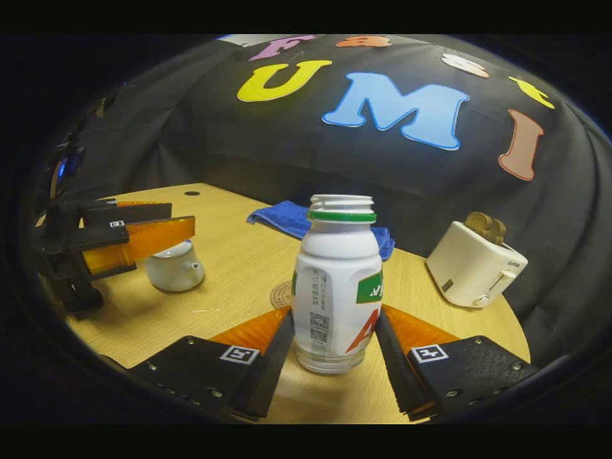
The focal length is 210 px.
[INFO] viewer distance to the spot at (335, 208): 102 mm
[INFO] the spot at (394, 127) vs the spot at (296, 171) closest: the spot at (394, 127)
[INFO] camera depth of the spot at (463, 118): 338 mm
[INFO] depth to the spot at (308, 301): 108 mm
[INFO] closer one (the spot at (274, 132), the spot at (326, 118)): the spot at (326, 118)
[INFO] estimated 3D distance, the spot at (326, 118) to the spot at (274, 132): 163 mm
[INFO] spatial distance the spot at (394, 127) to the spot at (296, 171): 295 mm
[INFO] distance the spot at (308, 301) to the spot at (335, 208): 57 mm
